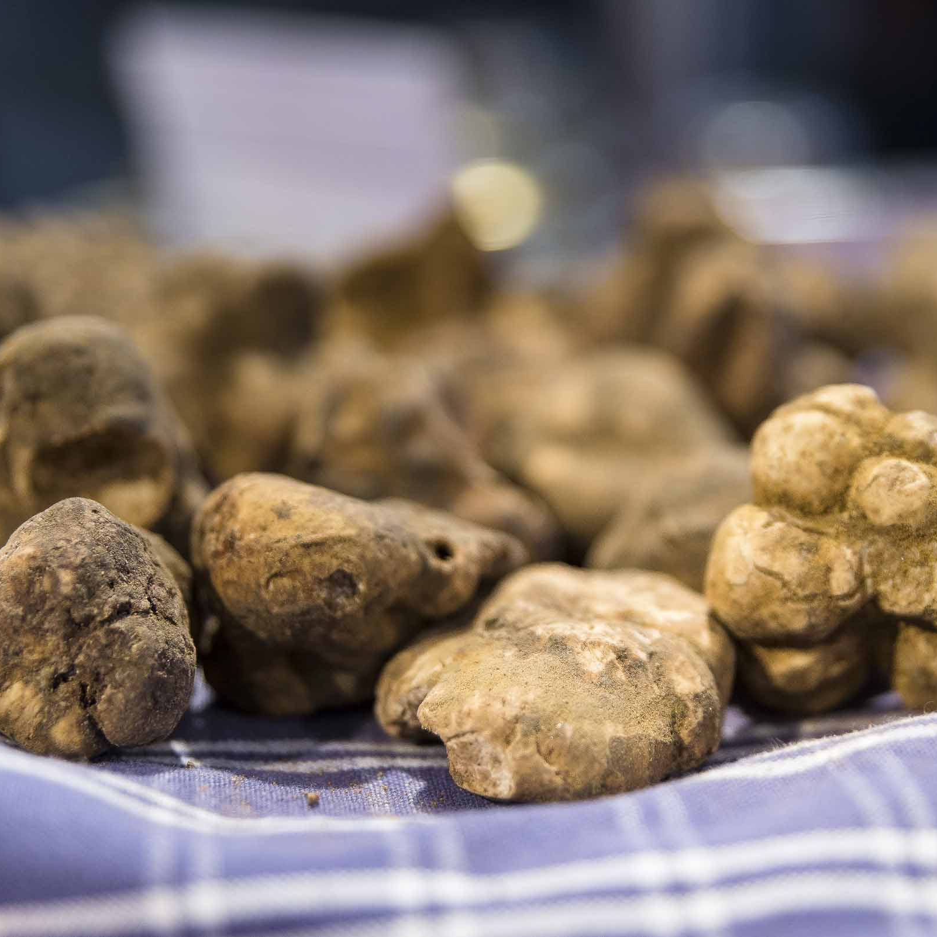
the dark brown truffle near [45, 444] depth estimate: 0.273 m
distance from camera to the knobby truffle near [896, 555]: 0.259 m
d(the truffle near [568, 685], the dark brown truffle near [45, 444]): 0.106 m
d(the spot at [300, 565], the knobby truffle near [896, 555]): 0.101 m
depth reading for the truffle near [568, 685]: 0.244 m
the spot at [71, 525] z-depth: 0.246 m
